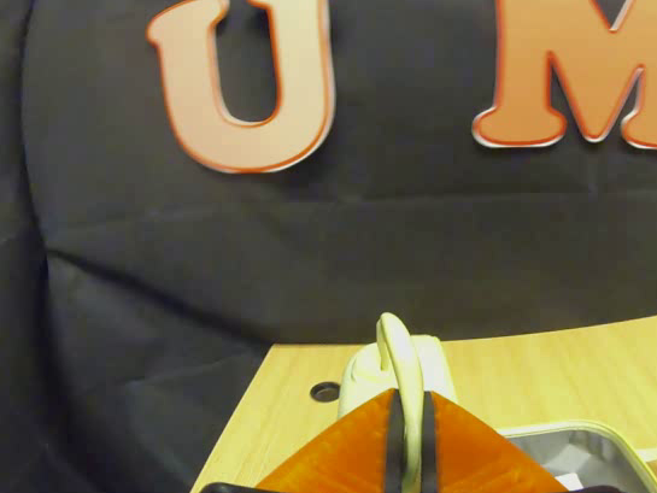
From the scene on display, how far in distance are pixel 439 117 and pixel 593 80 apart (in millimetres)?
204

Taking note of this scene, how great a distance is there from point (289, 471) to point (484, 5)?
47.8 cm

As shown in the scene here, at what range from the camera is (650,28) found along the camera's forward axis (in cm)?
28.0

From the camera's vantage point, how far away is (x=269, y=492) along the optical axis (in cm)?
7.2

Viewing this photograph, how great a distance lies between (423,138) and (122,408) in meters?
0.796

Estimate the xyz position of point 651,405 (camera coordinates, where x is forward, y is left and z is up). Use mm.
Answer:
(329, -404, -249)

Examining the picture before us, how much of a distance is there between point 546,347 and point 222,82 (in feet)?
2.126

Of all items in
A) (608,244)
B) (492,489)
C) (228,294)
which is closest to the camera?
(492,489)

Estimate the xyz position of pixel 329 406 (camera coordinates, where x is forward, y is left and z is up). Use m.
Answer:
(0.522, 0.008, -0.265)

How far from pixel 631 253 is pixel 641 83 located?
0.290 metres

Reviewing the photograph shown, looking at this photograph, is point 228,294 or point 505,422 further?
point 228,294

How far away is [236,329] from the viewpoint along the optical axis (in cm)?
63.5

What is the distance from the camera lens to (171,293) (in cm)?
60.9

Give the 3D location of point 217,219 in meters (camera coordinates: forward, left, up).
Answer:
(0.525, 0.157, 0.041)

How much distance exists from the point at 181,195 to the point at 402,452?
0.501 metres

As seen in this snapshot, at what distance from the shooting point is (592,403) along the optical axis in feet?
1.267

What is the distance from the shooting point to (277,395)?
1.855ft

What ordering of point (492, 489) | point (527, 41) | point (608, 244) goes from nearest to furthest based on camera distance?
1. point (492, 489)
2. point (527, 41)
3. point (608, 244)

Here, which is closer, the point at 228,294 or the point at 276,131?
the point at 276,131

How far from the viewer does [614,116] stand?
355mm

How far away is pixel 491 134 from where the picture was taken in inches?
15.88

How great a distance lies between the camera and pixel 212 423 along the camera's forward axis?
0.704 m

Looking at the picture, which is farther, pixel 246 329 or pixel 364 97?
pixel 246 329
